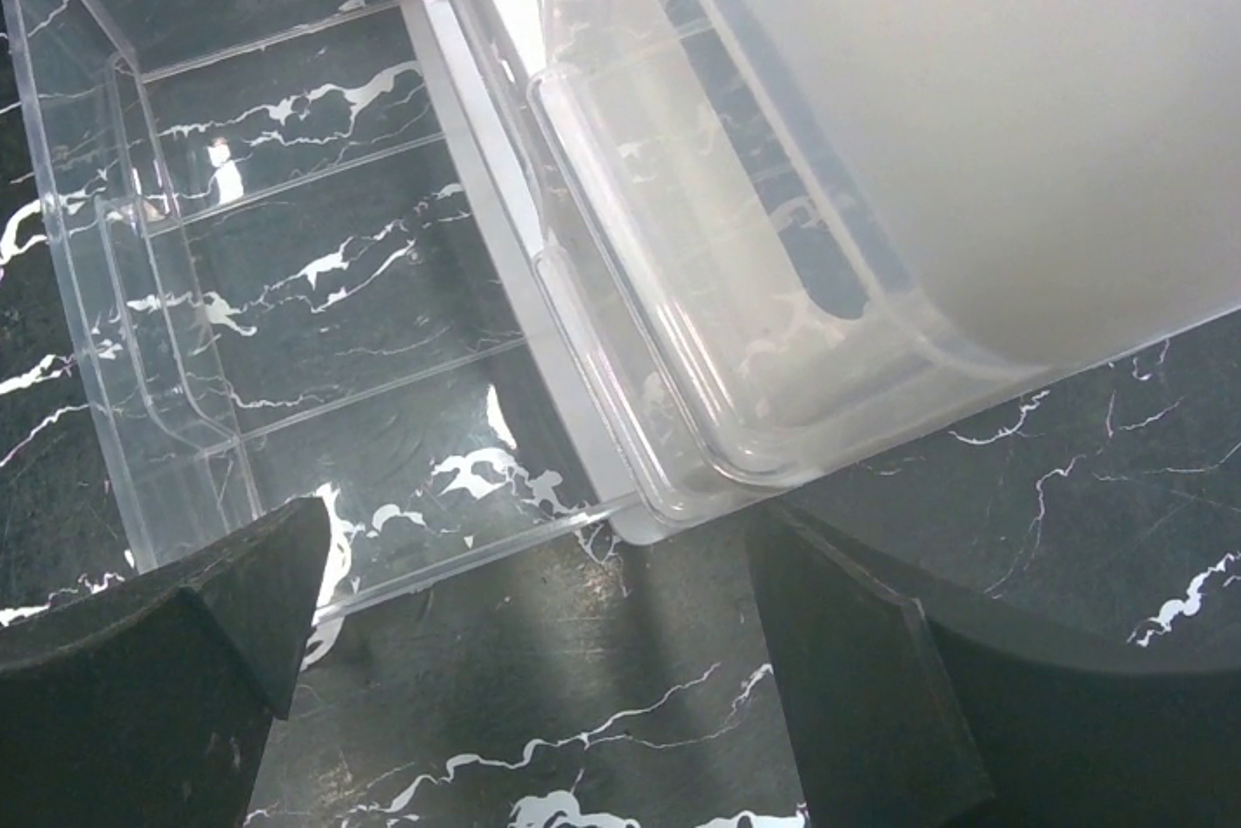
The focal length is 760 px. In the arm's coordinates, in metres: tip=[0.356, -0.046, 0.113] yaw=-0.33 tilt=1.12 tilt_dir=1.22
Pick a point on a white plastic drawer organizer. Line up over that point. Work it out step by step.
White plastic drawer organizer: at (536, 267)
Where the gripper would land: (522, 550)
Offset right in the image ≈ 0.004 m
Offset up in the image ≈ 0.097 m
Image right, in the arm's axes = (cos(yaw), sin(yaw)) = (cos(-0.33), sin(-0.33)) = (0.946, -0.324)
Image up, in the arm's axes = (-sin(yaw), cos(yaw)) = (0.324, 0.946)
Move = offset right × image right + offset up × image up = 0.004 × (0.946, -0.324) + 0.097 × (0.324, 0.946) = (0.035, 0.090) m
New position = tip + move = (0.356, -0.046) + (0.035, 0.090) = (0.391, 0.044) m
Length of the move = √(0.035² + 0.090²) = 0.097 m
Lined up already (within 0.02 m)? 0.097 ≥ 0.02, so no
